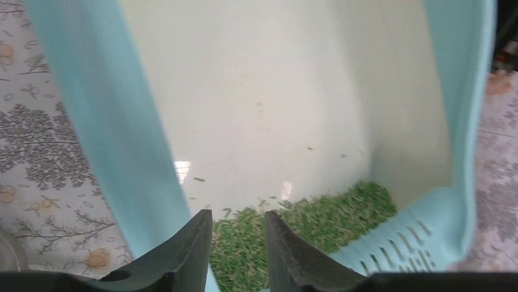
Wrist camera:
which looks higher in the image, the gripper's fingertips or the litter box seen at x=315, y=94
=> The litter box seen at x=315, y=94
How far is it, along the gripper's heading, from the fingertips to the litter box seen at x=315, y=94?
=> 22.6 centimetres
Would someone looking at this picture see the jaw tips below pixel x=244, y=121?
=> Yes
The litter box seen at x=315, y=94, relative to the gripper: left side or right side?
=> Right
